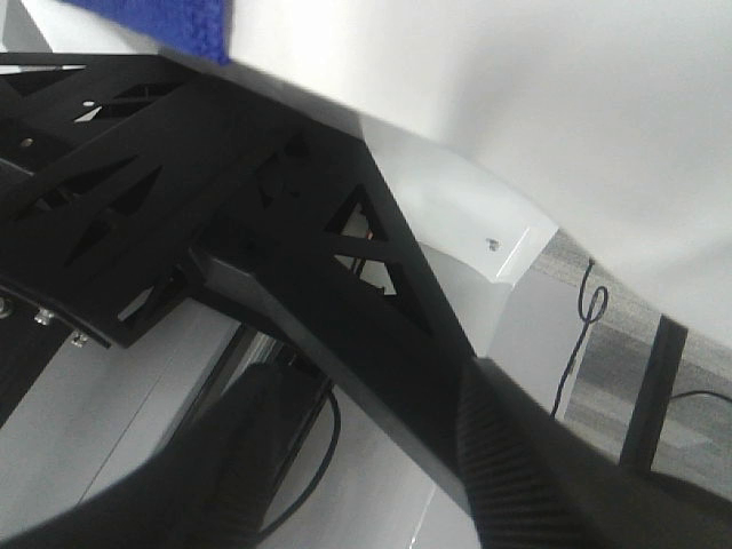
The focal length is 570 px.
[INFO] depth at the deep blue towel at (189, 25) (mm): 99
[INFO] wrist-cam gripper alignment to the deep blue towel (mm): left 30, up 74
